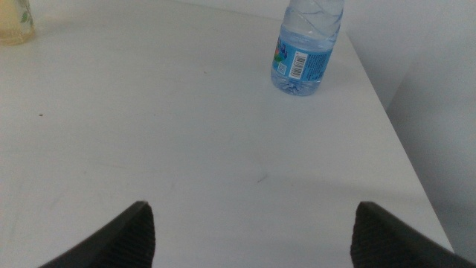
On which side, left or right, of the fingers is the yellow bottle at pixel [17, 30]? left
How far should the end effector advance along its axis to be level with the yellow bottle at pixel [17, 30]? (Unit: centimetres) roughly 31.5cm
